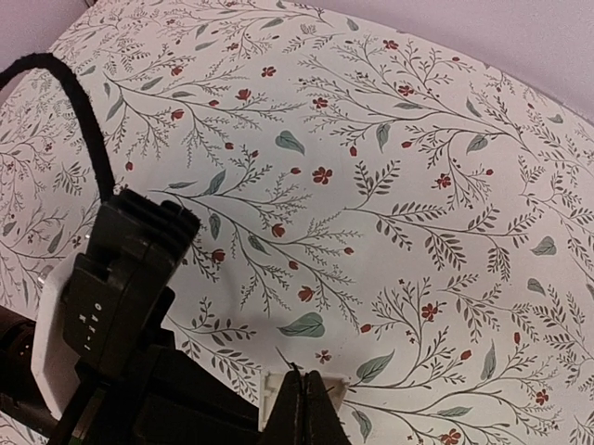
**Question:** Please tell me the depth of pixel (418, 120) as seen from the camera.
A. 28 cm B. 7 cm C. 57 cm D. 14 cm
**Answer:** A

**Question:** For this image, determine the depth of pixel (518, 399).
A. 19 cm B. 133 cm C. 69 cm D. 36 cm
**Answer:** A

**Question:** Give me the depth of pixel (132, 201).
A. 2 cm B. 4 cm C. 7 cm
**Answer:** C

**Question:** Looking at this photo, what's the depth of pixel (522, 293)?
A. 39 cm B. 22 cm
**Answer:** B

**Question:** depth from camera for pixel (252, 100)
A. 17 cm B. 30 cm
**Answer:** B

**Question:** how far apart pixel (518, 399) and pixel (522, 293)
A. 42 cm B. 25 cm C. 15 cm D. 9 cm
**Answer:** D

